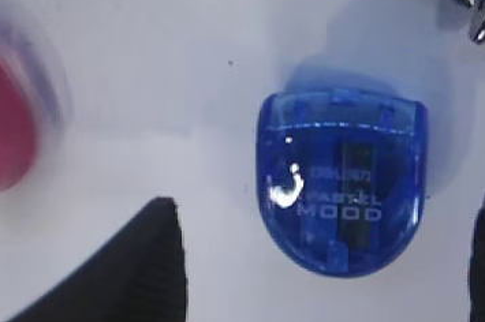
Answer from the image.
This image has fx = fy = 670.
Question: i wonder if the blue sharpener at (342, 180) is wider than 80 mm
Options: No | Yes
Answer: No

